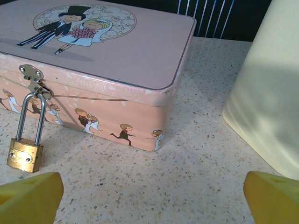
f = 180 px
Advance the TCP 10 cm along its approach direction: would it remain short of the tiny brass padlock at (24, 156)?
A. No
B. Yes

A. No

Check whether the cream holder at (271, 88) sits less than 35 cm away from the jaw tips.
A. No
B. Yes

B. Yes

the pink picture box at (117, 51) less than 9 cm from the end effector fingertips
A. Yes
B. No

B. No

